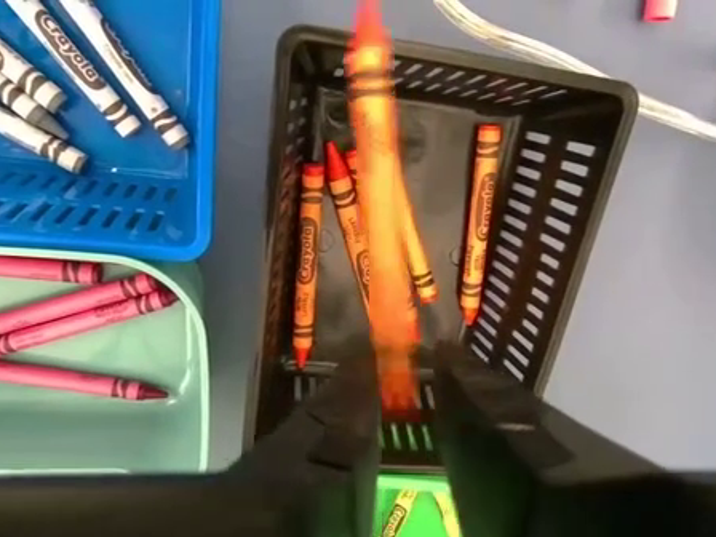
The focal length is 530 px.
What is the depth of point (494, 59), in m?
0.152
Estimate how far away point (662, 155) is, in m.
0.226
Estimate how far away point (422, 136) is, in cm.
20.9
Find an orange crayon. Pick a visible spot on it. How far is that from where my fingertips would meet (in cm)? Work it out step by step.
Where the fingertips would meet: at (408, 376), depth ≈ 10.9 cm
Orange crayon: at (489, 133), depth ≈ 20.3 cm
Ahead = object depth - fingertip depth = 20.3 - 10.9 = 9.4 cm
Right of the fingertips ≈ 4.1 cm
Down from the fingertips ≈ -7.8 cm
Total distance = √(ahead² + right² + down²) = √(9.4² + 4.1² + (-7.8)²) = 12.9 cm
